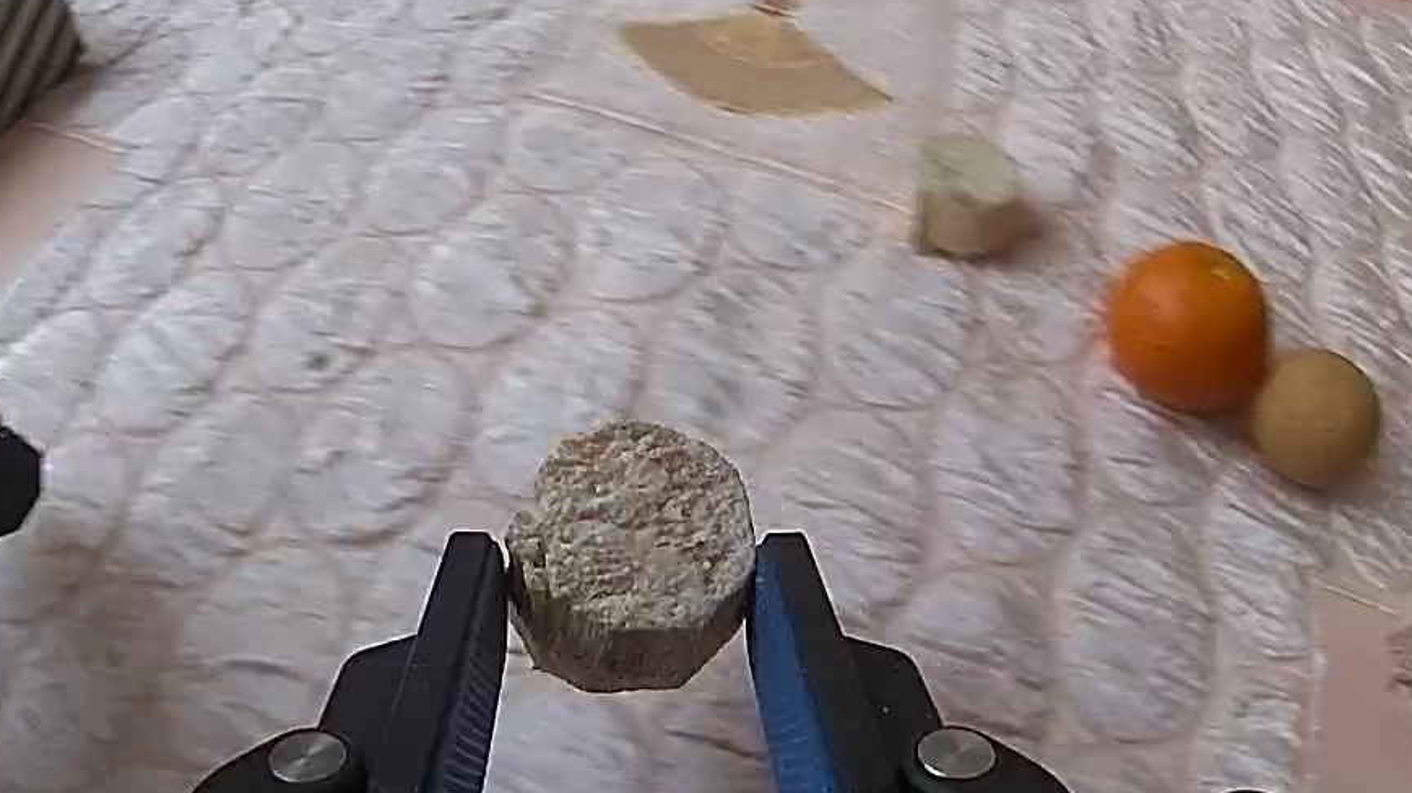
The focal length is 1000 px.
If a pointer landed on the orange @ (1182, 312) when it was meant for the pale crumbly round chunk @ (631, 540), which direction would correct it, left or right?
left
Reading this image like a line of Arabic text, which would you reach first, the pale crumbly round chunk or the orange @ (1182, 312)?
the orange
